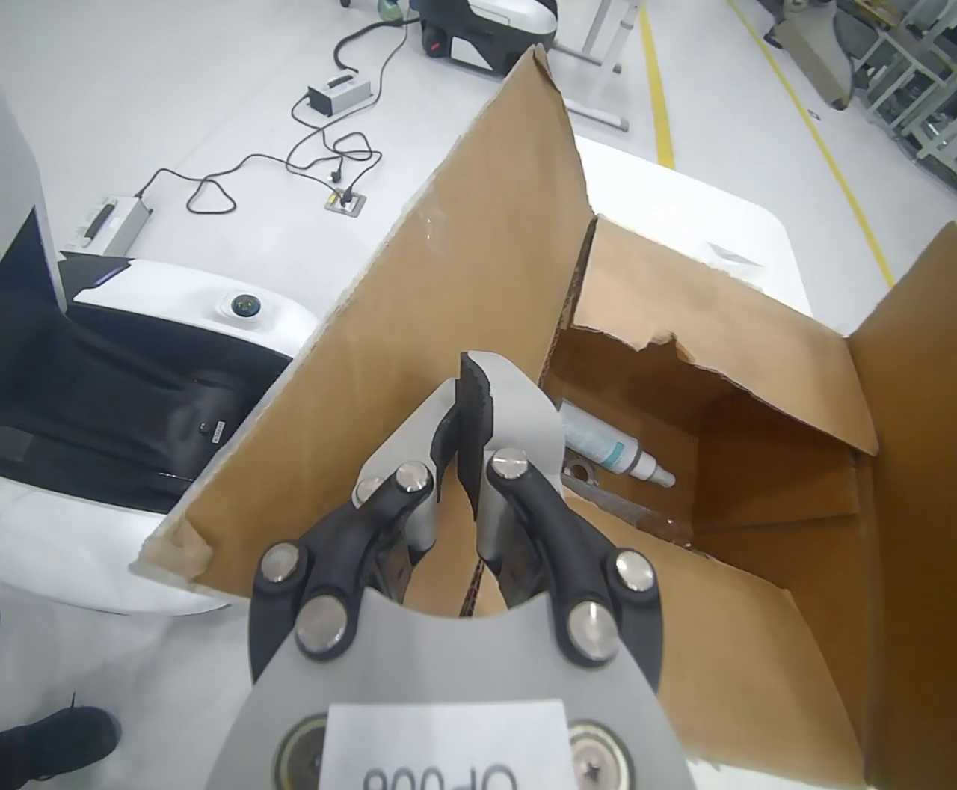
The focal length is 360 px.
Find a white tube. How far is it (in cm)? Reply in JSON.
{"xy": [611, 448], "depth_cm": 33.0}
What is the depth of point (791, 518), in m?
0.252
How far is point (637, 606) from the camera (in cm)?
6.3
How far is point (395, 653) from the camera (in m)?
0.057
